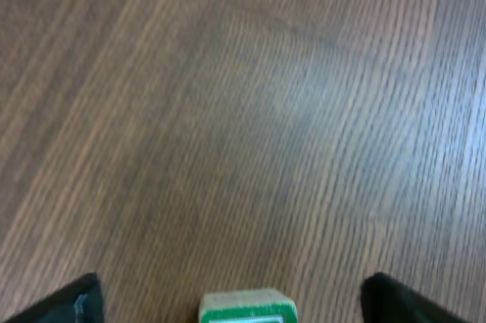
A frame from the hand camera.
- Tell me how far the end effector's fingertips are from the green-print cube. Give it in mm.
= 10
